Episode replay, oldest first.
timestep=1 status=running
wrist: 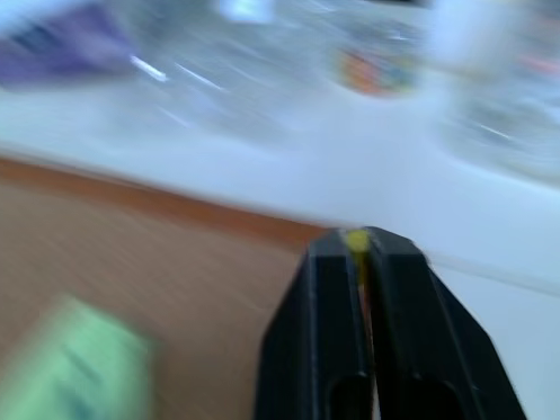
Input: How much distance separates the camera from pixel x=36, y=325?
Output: 0.168 m
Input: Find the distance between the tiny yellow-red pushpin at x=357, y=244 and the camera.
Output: 0.086 m
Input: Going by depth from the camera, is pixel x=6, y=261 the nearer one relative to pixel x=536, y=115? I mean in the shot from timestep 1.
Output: yes
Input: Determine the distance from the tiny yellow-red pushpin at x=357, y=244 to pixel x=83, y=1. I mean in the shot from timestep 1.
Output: 0.293 m
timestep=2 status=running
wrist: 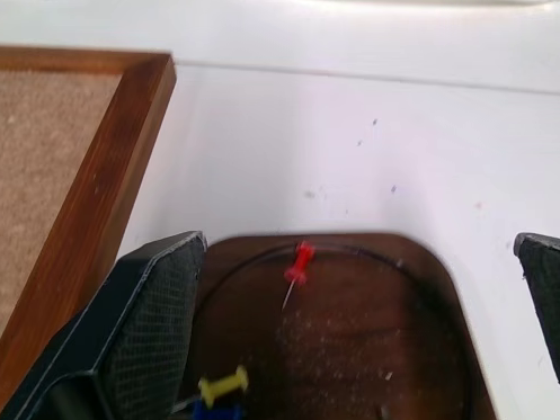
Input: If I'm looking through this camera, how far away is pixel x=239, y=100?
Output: 0.227 m
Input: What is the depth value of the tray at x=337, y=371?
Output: 0.141 m
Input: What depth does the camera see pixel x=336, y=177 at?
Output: 0.200 m
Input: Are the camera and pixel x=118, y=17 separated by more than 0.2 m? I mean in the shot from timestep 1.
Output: yes
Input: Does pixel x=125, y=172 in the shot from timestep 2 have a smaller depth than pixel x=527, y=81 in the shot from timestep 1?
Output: yes
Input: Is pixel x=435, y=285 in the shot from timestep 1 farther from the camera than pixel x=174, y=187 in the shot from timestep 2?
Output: no
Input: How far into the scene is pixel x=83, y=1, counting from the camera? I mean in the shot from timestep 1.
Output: 0.295 m
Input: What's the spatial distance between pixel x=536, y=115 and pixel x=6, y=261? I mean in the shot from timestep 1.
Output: 0.284 m
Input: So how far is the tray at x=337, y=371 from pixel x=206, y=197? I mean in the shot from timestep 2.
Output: 0.087 m
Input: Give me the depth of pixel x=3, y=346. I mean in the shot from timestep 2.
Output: 0.135 m
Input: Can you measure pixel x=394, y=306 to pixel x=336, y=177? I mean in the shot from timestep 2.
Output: 0.068 m
